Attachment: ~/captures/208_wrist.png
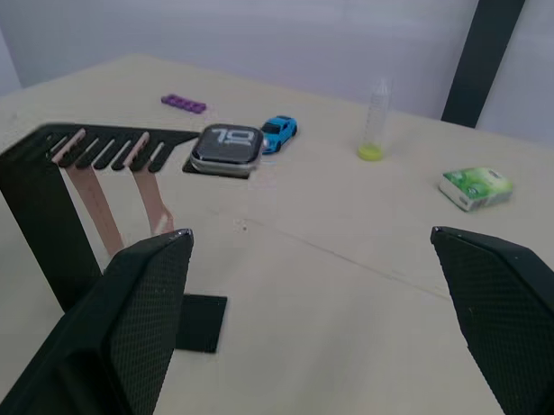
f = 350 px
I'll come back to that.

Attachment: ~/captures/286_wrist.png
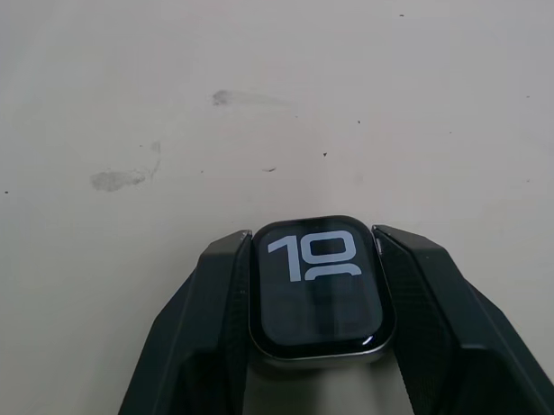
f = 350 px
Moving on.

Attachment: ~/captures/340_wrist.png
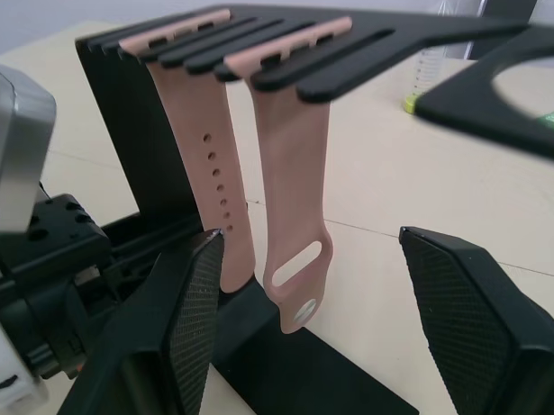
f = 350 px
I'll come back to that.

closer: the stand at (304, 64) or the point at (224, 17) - the stand at (304, 64)
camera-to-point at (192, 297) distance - 7.0 centimeters
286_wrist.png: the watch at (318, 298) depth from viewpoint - 8.5 centimeters
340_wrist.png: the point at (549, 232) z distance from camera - 27.5 centimeters
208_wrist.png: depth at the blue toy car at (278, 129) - 55.7 centimeters
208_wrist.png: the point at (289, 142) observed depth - 56.9 centimeters
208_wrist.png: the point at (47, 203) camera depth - 22.7 centimeters
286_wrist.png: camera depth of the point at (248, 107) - 15.1 centimeters
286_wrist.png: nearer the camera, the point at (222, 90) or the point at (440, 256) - the point at (440, 256)
